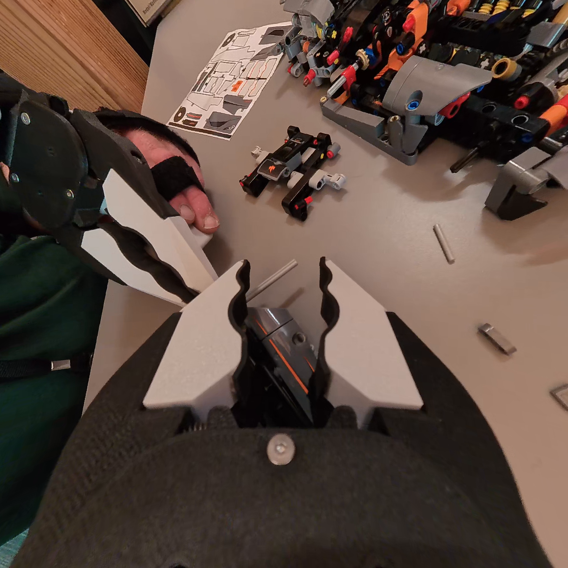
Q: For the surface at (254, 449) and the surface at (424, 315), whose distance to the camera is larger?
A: The surface at (424, 315).
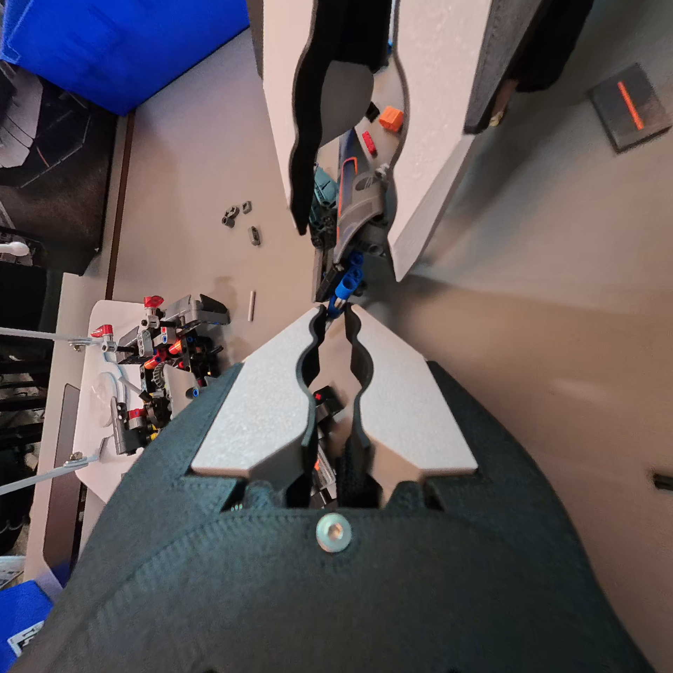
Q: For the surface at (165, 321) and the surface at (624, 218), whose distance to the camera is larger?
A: The surface at (165, 321).
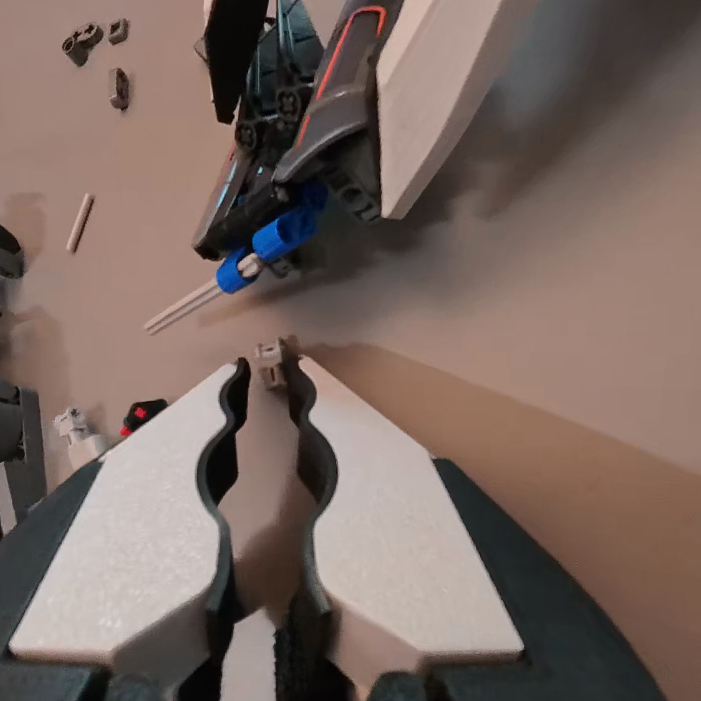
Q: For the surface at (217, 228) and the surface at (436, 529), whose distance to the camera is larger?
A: The surface at (217, 228).
